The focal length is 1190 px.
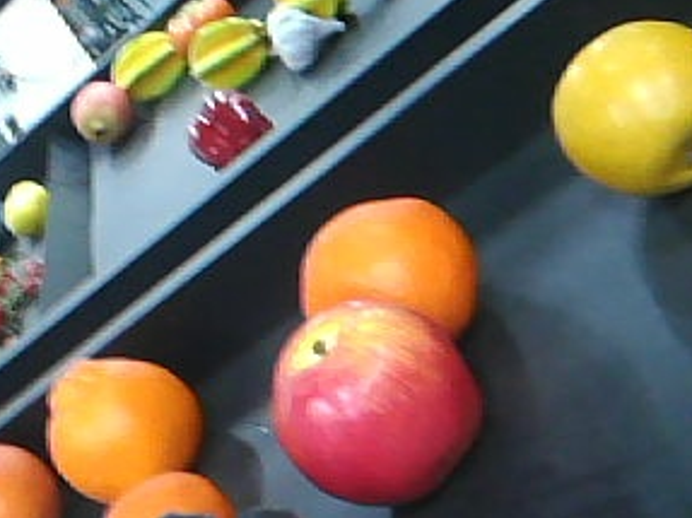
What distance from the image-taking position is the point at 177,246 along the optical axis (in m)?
0.898

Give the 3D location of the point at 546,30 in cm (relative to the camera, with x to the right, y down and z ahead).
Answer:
(11.6, -13.3, 73.0)

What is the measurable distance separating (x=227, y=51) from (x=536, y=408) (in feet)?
2.512

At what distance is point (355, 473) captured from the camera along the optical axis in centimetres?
53.1

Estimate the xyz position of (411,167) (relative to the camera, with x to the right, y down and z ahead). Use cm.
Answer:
(4.0, -5.7, 76.5)

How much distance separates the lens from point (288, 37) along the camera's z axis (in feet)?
3.761

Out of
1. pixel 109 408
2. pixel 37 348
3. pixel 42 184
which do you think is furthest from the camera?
pixel 42 184

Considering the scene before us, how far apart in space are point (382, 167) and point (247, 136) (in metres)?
0.284

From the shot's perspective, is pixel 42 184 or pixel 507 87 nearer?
pixel 507 87

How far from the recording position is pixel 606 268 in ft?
1.997

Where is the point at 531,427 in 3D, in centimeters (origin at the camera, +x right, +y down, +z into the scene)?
(8.3, 7.7, 55.4)

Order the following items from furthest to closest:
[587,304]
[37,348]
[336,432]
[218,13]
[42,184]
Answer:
[42,184], [218,13], [37,348], [587,304], [336,432]

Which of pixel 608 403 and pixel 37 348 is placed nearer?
pixel 608 403

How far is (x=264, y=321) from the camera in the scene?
2.663 ft

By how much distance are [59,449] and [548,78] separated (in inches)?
14.70

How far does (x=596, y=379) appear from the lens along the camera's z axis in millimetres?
548

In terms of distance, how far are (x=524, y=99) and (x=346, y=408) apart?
0.294 meters

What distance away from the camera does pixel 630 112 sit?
0.574 meters

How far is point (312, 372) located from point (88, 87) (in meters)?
1.022

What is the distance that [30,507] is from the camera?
78.1 cm

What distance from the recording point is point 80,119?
1.462 m

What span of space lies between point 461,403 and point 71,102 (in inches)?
44.34

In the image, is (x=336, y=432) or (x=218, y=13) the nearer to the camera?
(x=336, y=432)
